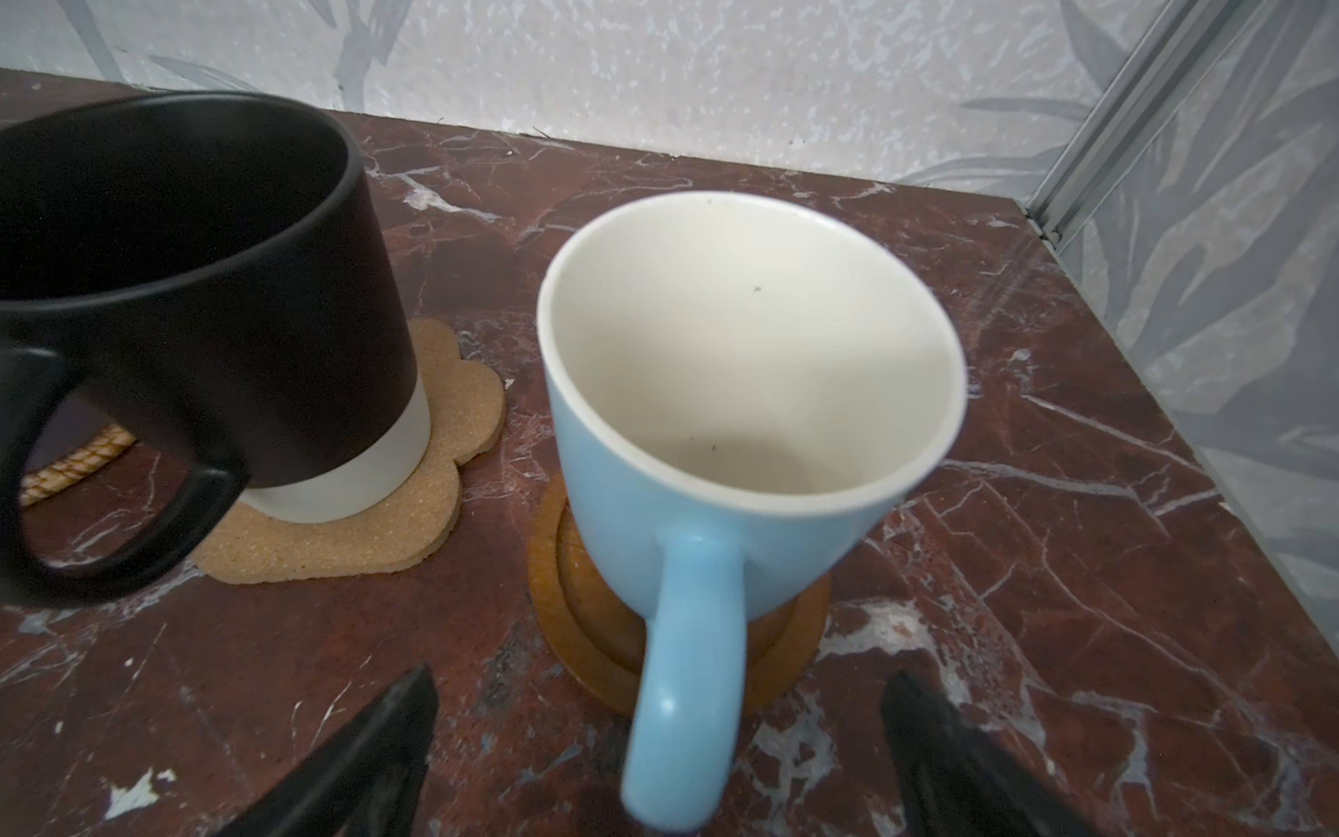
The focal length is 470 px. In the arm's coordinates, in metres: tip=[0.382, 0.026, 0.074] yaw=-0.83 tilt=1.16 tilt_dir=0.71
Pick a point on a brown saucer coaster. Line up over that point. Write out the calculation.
Brown saucer coaster: at (593, 629)
Where the gripper would land: (645, 691)
Error right in the picture: about -0.013 m
Error up in the picture: about 0.028 m
Picture right, in the arm's axes = (cos(yaw), sin(yaw)) = (cos(-0.83), sin(-0.83)) = (0.675, -0.738)
Picture up, in the arm's axes = (-sin(yaw), cos(yaw)) = (0.738, 0.675)
Move = error right * picture right + error up * picture up = -0.013 * (0.675, -0.738) + 0.028 * (0.738, 0.675) = (0.012, 0.028) m
Goal = tip + move = (0.382, 0.026) + (0.012, 0.028) = (0.394, 0.054) m
Distance to move = sqrt(0.012^2 + 0.028^2) = 0.030 m
Lined up before moving (within 0.02 m)? 0.030 >= 0.02, so no
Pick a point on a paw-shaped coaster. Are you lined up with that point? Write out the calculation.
Paw-shaped coaster: at (253, 550)
Where the gripper would land: (645, 691)
Error right in the picture: about -0.133 m
Error up in the picture: about 0.052 m
Picture right, in the arm's axes = (cos(yaw), sin(yaw)) = (cos(-0.83), sin(-0.83)) = (0.675, -0.738)
Picture up, in the arm's axes = (-sin(yaw), cos(yaw)) = (0.738, 0.675)
Move = error right * picture right + error up * picture up = -0.133 * (0.675, -0.738) + 0.052 * (0.738, 0.675) = (-0.051, 0.133) m
Goal = tip + move = (0.382, 0.026) + (-0.051, 0.133) = (0.331, 0.159) m
Distance to move = sqrt((-0.051)^2 + 0.133^2) = 0.142 m
Lined up (within 0.02 m)? 0.142 >= 0.02, so no
